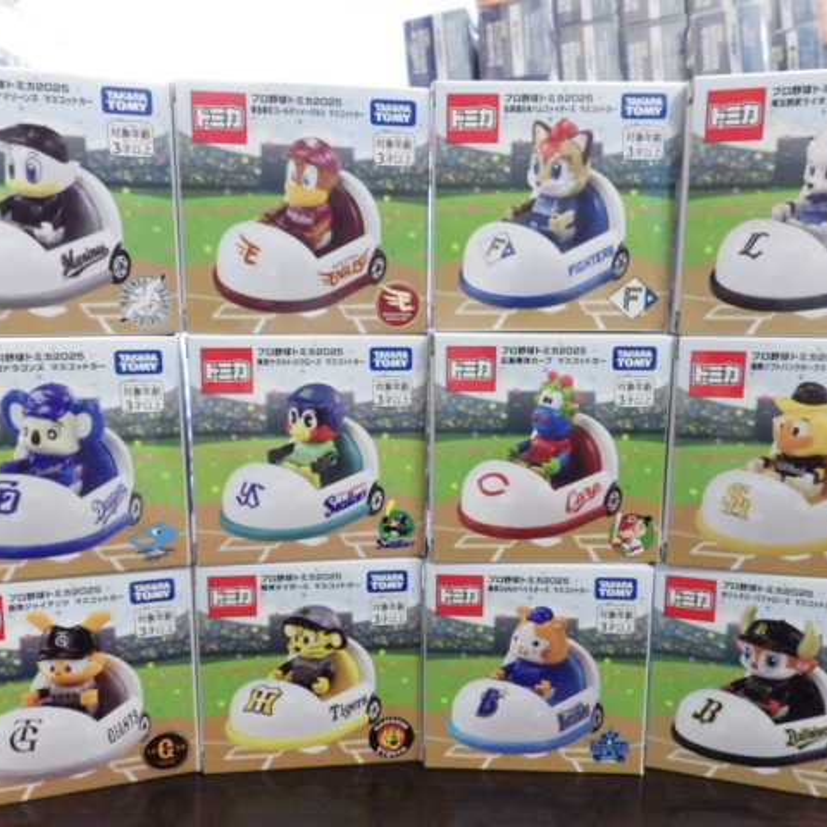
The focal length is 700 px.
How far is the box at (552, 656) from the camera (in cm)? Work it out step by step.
Opposite edges: (423, 671), (647, 671)
True size ≈ 8.8 cm
Apparent size = 647 − 423 = 224 px
Depth = focal length × true size / apparent size = 700 × 8.8 / 224 = 27.5 cm
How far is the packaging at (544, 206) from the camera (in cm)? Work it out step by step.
Opposite edges: (431, 206), (677, 206)
True size ≈ 8.8 cm
Apparent size = 677 − 431 = 246 px
Depth = focal length × true size / apparent size = 700 × 8.8 / 246 = 25.0 cm
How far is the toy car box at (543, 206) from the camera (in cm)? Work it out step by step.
Opposite edges: (432, 206), (677, 206)
True size ≈ 8.8 cm
Apparent size = 677 − 432 = 245 px
Depth = focal length × true size / apparent size = 700 × 8.8 / 245 = 25.1 cm
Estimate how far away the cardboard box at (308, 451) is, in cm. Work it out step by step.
Opposite edges: (191, 450), (427, 450)
True size ≈ 8.9 cm
Apparent size = 427 − 191 = 236 px
Depth = focal length × true size / apparent size = 700 × 8.9 / 236 = 26.4 cm
